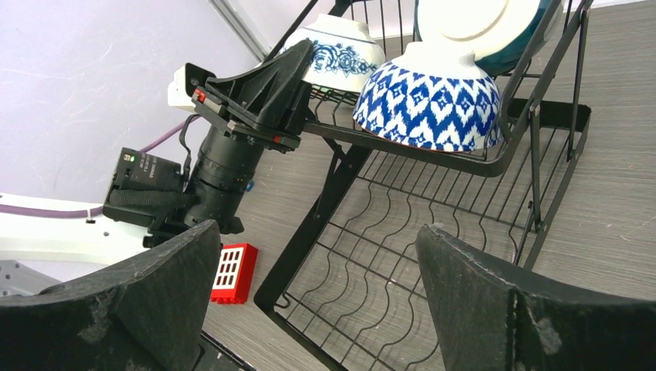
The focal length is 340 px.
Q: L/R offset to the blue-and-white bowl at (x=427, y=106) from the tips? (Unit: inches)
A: Close to 2.7 in right.
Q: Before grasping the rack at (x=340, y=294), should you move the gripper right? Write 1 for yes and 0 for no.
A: 1
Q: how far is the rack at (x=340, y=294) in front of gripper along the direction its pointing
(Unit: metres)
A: The rack at (x=340, y=294): 0.113 m.
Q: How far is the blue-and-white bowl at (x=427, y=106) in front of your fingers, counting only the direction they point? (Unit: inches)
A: Roughly 3.7 in ahead of the tips.
